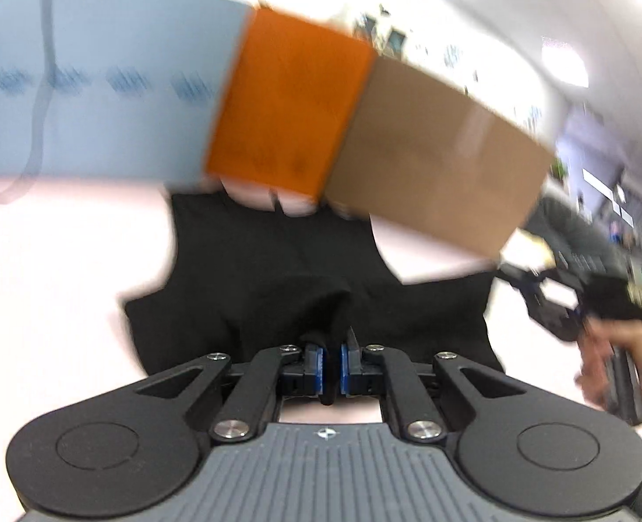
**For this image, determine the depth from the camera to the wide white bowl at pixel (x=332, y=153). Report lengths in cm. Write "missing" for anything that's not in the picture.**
missing

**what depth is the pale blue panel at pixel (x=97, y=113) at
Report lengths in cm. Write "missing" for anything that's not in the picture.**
31.2 cm

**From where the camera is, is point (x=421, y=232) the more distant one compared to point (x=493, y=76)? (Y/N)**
N

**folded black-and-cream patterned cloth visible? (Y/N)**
N

